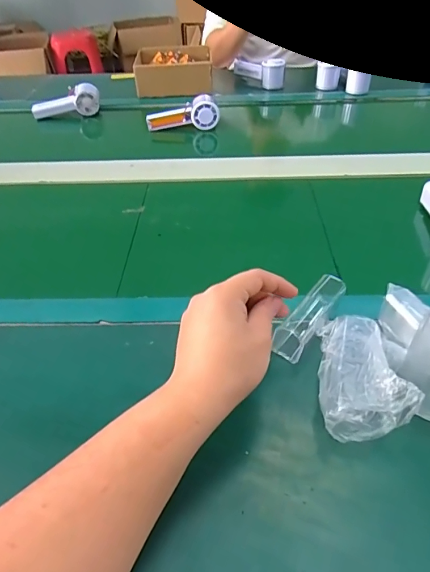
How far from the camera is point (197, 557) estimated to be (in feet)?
1.013

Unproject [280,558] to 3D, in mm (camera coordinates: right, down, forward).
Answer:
(47, 197, 310)

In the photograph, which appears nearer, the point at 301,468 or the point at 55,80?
the point at 301,468

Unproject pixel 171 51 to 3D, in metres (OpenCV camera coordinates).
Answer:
(-0.114, -0.616, 1.129)

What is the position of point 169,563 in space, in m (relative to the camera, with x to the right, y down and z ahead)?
(-0.032, 0.196, 0.304)

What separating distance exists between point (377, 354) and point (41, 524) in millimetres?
293

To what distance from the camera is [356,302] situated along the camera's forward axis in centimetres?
47.1

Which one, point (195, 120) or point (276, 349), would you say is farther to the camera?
point (195, 120)

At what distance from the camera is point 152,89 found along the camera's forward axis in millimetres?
1044

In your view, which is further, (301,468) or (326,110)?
(326,110)

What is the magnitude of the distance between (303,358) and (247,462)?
4.64 inches

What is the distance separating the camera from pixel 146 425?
0.291 metres

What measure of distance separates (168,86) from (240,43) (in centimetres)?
42.9

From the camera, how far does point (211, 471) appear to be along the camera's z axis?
1.159ft

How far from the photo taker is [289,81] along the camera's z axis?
1.205 metres

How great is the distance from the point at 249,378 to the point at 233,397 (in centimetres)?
1.9

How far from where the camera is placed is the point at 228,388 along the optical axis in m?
0.316

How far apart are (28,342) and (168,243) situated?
8.85 inches

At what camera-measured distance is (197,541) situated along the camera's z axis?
1.036 ft

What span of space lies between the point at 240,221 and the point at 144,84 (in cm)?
55.8

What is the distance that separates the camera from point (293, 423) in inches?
15.29

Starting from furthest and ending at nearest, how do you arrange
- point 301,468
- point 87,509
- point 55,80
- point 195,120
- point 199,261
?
point 55,80
point 195,120
point 199,261
point 301,468
point 87,509

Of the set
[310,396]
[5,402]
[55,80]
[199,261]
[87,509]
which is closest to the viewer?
[87,509]
